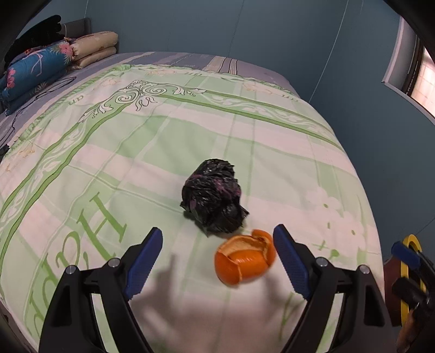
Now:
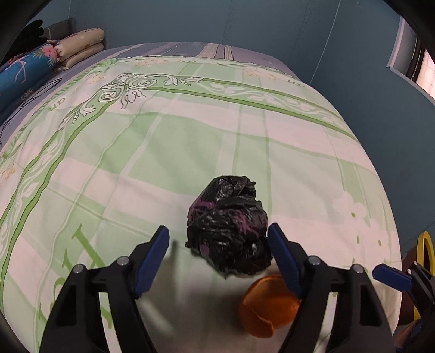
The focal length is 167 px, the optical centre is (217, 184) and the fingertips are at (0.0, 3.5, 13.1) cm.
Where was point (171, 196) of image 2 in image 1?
[171, 176]
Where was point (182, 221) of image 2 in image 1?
[178, 193]
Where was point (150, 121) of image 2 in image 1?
[160, 122]
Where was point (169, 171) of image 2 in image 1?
[172, 159]
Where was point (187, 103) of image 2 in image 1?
[190, 110]
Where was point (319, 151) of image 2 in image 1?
[298, 154]
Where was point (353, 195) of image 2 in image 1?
[327, 190]
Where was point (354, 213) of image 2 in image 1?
[327, 205]
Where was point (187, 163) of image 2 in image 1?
[186, 155]
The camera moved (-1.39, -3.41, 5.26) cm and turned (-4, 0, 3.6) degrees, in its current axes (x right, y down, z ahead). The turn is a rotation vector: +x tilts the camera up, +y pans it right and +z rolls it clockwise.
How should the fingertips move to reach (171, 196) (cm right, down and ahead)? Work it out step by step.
Match in image 1: (171, 176)
Lens distortion: small
With the camera's turn undone = (171, 176) rotated by (4, 0, -3.6) degrees = (170, 167)
Parallax in y = 167 − 196 = -29 px
Pixels from centre = 167 − 184 = -17 px
Depth = (focal length × move down − pixels from centre × move ahead) ÷ parallax = (167 × (-3.41) − (-17) × 5.26) ÷ (-29) = (-569.47 − (-89.42)) ÷ (-29) = -480.05 ÷ (-29) = 16.6 cm
Right of the camera ≈ -4.7 cm
Down from the camera ≈ 1.3 cm
From the fingertips = (right, down, depth) − fingertips = (-4.7, 1.3, 16.6) − (0.0, 3.5, 13.1) = (-4.7, -2.2, 3.5) cm
Between the fingers? no
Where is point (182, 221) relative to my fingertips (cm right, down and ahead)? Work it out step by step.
Match in image 1: (178, 193)
Lens distortion: small
With the camera's turn undone = (178, 193) rotated by (4, 0, -3.6) degrees = (178, 184)
Parallax in y = 184 − 221 = -37 px
Pixels from centre = 184 − 184 = 0 px
Depth = (focal length × move down − pixels from centre × move ahead) ÷ parallax = (167 × (-3.41) − 0 × 5.26) ÷ (-37) = (-569.47 − 0) ÷ (-37) = -569.47 ÷ (-37) = 15.4 cm
Right of the camera = (x − centre x) × depth ÷ focal length = (182 − 217) × 15.4 ÷ 167 = -3.2 cm
Down from the camera = (y − centre y) × depth ÷ focal length = (221 − 184) × 15.4 ÷ 167 = 3.4 cm
From the fingertips = (right, down, depth) − fingertips = (-3.2, 3.4, 15.4) − (0.0, 3.5, 13.1) = (-3.2, -0.1, 2.3) cm
Between the fingers? no
